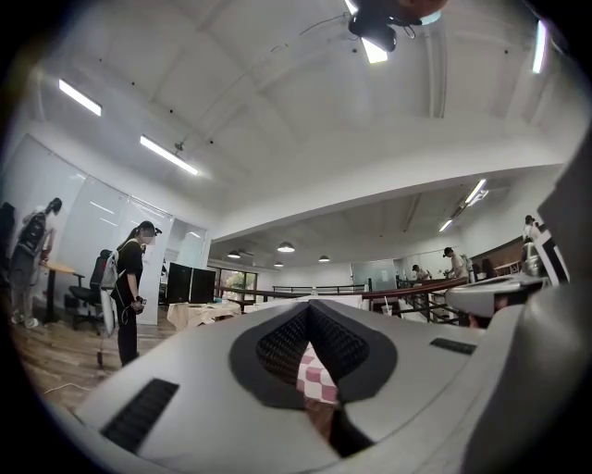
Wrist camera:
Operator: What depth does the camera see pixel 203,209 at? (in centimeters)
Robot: 309.3
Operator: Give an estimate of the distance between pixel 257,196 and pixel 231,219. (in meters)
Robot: 0.905
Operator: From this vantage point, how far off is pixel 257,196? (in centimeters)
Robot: 285.4
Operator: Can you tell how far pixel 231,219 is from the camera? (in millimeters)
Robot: 3120
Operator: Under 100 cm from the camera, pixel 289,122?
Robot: No
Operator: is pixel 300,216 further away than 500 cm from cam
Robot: No
